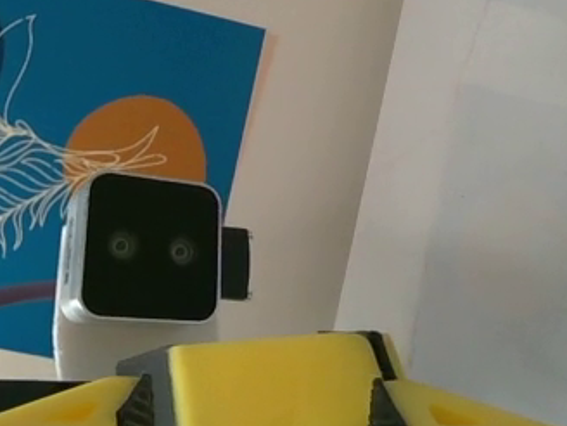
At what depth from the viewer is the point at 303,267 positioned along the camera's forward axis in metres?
0.800

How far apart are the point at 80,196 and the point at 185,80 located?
0.593 metres

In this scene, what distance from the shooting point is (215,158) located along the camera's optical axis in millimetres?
773

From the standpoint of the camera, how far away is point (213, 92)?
769 millimetres

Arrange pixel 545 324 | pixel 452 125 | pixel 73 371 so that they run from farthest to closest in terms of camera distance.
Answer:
1. pixel 452 125
2. pixel 545 324
3. pixel 73 371

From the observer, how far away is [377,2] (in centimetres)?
80.4

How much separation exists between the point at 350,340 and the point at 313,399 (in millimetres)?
11

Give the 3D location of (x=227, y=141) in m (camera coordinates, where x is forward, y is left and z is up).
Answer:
(0.775, 0.065, 0.083)

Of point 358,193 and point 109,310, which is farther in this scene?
point 358,193

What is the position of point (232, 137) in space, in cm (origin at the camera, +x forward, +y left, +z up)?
(77.6, 5.9, 8.7)

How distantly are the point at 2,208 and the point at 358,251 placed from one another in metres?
0.387

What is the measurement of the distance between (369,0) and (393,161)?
0.249 m

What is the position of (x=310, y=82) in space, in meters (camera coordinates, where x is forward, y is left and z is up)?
(0.791, -0.031, 0.153)

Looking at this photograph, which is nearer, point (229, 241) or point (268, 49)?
point (229, 241)

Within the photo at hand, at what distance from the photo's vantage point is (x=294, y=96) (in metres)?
0.789

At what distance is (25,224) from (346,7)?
444 mm

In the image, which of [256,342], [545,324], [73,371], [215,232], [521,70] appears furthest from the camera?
[521,70]

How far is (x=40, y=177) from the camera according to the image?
2.414ft

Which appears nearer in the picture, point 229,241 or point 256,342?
point 256,342

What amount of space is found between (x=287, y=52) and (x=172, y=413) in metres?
0.698

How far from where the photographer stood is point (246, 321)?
0.792m

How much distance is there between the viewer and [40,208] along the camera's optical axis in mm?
737

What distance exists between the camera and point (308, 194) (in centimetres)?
79.7
